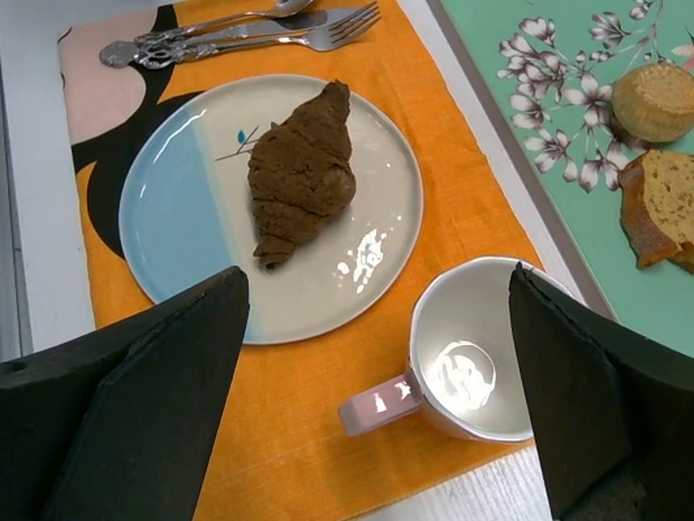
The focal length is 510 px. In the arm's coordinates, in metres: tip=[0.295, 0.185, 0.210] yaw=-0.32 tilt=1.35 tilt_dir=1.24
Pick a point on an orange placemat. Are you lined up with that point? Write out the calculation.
Orange placemat: at (285, 469)
Spot straight below the gripper: (367, 384)
Gap right in the image: about -0.045 m
Gap up in the image: about -0.049 m
Image right, in the arm's axes = (cos(yaw), sin(yaw)) = (cos(-0.32), sin(-0.32)) = (0.949, -0.315)
Image up, in the arm's axes = (-sin(yaw), cos(yaw)) = (0.315, 0.949)
Move = gap right * image right + gap up * image up = -0.045 * (0.949, -0.315) + (-0.049) * (0.315, 0.949) = (-0.058, -0.032) m
Target = tip + move = (0.295, 0.185) + (-0.058, -0.032) = (0.237, 0.153) m
Distance to move = sqrt((-0.058)^2 + (-0.032)^2) = 0.066 m
Lined up (within 0.02 m)? 0.066 >= 0.02, so no
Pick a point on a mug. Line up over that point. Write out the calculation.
Mug: at (461, 378)
Spot straight below the gripper: (367, 384)
Gap right in the image: about 0.057 m
Gap up in the image: about 0.003 m
Image right, in the arm's axes = (cos(yaw), sin(yaw)) = (cos(-0.32), sin(-0.32)) = (0.949, -0.315)
Image up, in the arm's axes = (-sin(yaw), cos(yaw)) = (0.315, 0.949)
Move = gap right * image right + gap up * image up = 0.057 * (0.949, -0.315) + 0.003 * (0.315, 0.949) = (0.055, -0.015) m
Target = tip + move = (0.295, 0.185) + (0.055, -0.015) = (0.350, 0.170) m
Distance to move = sqrt(0.055^2 + (-0.015)^2) = 0.057 m
Lined up to begin with (within 0.02 m)? 0.057 >= 0.02, so no
